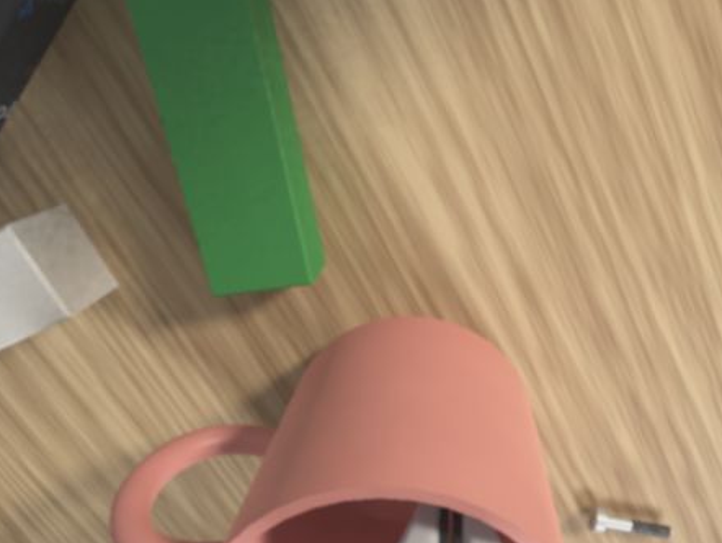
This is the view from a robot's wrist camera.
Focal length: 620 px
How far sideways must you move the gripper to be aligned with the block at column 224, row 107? left 6.1 cm
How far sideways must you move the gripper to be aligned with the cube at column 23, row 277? left 12.2 cm
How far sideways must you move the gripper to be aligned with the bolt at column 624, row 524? right 6.5 cm
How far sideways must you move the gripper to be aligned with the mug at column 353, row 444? left 2.2 cm
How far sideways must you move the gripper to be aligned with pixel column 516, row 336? right 2.2 cm
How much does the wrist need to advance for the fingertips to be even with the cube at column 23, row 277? 3.4 cm
